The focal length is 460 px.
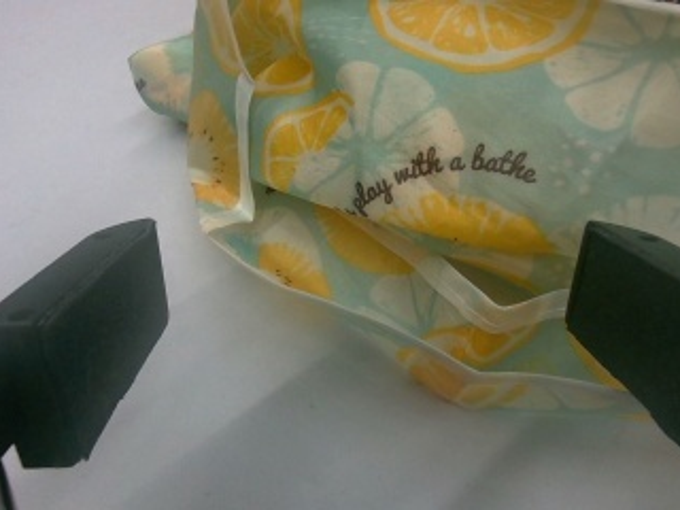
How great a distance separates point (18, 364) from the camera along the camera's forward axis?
61 mm

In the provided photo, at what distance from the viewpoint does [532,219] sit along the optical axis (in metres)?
0.096

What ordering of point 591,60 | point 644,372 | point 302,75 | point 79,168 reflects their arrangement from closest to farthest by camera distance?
point 644,372 → point 591,60 → point 302,75 → point 79,168

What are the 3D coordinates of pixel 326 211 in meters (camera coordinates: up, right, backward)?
(0.013, -0.004, -0.132)

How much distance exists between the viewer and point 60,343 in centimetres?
6.3

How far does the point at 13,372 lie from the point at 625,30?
12.6 centimetres

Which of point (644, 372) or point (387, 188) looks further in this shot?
point (387, 188)

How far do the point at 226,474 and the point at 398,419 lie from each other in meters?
0.042

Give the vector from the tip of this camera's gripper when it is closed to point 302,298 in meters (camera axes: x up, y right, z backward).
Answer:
(-0.006, -0.020, -0.018)

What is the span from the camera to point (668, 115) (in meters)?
0.090

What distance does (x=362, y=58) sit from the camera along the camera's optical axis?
10.6cm

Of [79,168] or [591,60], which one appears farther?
[79,168]

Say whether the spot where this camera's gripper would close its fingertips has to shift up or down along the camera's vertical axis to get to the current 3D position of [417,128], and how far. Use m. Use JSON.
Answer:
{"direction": "up", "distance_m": 0.034}

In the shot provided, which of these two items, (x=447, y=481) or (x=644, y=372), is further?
(x=447, y=481)

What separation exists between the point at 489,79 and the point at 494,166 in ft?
0.065

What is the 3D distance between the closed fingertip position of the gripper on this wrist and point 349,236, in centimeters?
2.2

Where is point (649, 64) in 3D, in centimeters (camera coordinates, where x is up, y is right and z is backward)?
(3.9, 6.3, -9.3)

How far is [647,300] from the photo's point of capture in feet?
0.237

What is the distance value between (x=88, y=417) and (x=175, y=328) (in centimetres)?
6.1

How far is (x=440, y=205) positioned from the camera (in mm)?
100

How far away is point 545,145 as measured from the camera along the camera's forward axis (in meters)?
0.095

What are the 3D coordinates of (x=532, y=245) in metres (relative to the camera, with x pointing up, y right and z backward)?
(0.002, 0.041, -0.098)

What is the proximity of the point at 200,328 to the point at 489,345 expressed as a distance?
0.250 feet

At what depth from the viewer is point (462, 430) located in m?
0.107

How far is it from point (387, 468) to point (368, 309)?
0.128 feet

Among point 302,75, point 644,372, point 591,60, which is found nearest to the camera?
point 644,372

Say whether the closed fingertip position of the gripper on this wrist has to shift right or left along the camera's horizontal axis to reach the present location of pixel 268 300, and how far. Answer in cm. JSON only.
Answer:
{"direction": "left", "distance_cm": 3.0}
